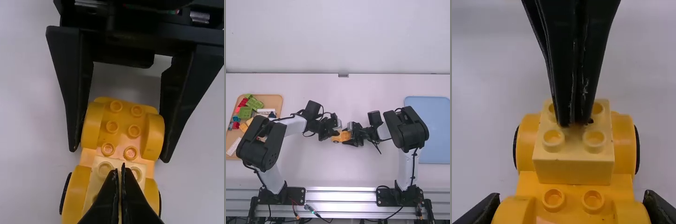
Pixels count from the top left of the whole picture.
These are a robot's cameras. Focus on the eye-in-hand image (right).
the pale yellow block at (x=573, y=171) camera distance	8.9 cm
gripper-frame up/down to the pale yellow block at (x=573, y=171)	up by 1.7 cm
